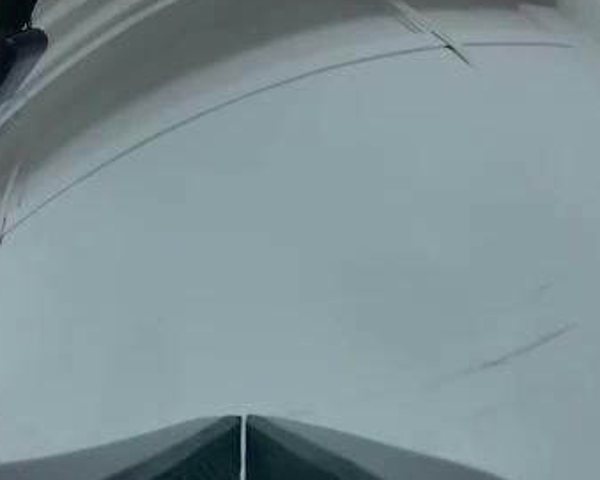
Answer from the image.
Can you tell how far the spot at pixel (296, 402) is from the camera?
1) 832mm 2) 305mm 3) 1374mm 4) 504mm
4)
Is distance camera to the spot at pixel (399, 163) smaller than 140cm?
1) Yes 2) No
1)
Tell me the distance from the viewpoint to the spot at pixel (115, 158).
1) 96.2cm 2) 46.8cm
1)
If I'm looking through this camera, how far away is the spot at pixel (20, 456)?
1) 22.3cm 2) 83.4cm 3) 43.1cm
3)
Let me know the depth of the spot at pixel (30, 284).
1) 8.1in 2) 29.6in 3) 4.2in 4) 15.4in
2)
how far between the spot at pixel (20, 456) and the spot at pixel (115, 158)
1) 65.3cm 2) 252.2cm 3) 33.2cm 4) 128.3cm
4)
